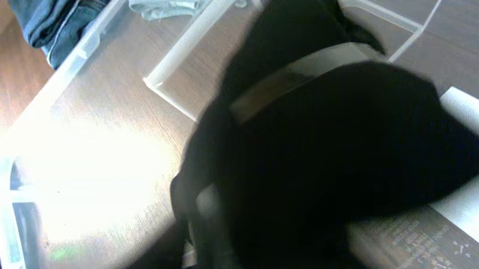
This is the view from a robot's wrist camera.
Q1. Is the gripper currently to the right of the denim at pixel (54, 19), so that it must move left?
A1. yep

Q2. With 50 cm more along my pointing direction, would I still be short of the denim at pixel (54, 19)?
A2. nope

